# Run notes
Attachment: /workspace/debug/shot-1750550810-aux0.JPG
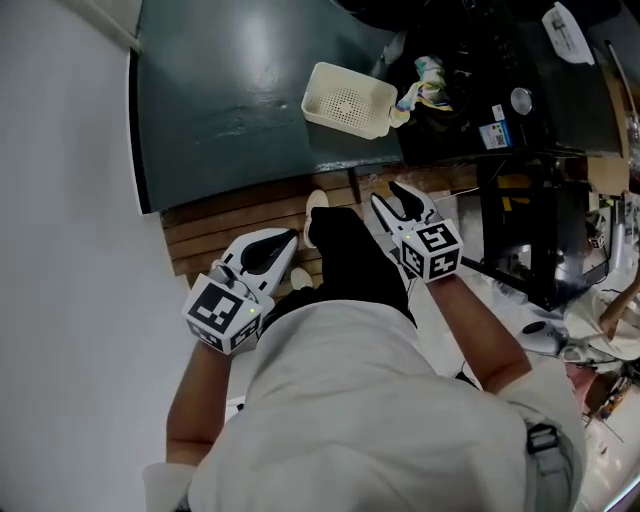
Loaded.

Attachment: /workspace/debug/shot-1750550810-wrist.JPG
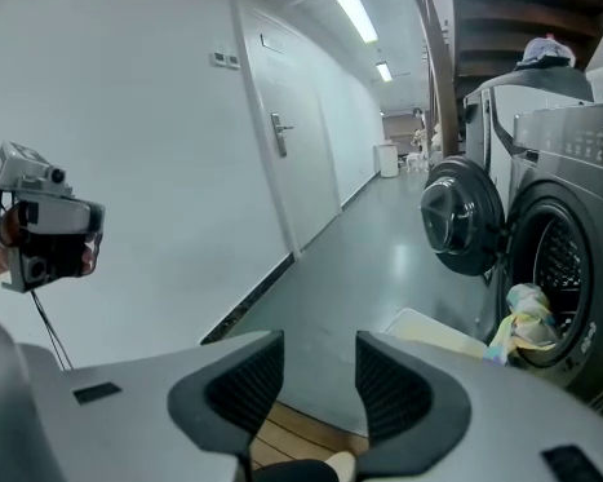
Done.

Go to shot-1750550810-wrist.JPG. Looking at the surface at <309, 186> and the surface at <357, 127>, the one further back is the surface at <357, 127>.
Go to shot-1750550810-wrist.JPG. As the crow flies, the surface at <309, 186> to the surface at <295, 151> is 0.35 meters.
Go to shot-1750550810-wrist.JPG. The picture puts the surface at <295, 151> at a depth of 1.56 meters.
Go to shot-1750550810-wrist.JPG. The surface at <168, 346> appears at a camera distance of 0.76 meters.
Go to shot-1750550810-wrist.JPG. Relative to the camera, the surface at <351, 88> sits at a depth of 2.77 meters.
